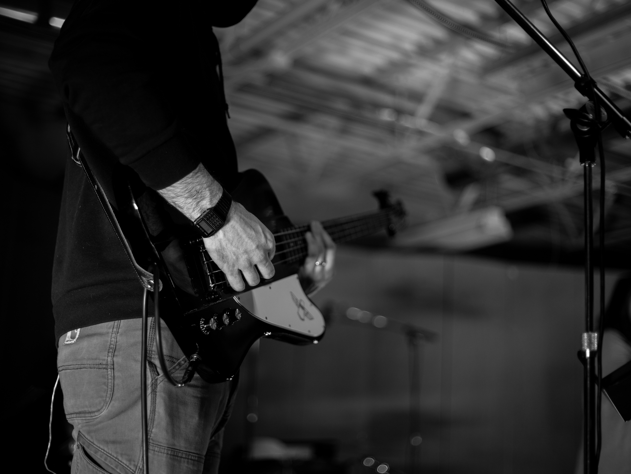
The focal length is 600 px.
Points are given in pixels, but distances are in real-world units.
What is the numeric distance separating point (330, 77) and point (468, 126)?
1.29 metres

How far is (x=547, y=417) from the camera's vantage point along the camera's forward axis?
880 centimetres

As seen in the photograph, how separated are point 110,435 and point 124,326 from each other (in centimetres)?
19

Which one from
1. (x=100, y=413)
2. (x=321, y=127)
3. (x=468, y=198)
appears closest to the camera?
(x=100, y=413)

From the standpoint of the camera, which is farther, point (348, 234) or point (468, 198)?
point (468, 198)

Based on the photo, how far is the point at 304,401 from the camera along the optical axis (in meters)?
7.60

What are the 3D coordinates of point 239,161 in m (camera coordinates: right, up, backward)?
(-0.92, 0.91, -7.25)

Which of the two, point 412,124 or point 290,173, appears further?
point 290,173

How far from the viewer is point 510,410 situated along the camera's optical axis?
869 centimetres

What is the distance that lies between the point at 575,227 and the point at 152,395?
9.09m

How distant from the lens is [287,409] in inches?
294

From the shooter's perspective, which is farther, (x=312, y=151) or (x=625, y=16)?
(x=312, y=151)

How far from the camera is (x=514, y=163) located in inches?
245

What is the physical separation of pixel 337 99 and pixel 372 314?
3279 mm

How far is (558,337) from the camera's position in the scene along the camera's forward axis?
904cm

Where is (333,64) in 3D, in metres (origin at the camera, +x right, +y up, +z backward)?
(0.16, 1.52, -5.31)

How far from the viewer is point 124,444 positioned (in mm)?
1049

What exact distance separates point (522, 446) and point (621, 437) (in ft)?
21.2

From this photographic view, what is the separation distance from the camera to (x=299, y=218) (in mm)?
7634

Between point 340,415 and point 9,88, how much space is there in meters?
5.35

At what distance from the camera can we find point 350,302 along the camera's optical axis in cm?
798

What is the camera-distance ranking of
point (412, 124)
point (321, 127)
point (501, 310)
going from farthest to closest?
point (501, 310)
point (321, 127)
point (412, 124)

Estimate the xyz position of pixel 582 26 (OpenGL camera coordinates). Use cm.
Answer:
(171, 135, -389)
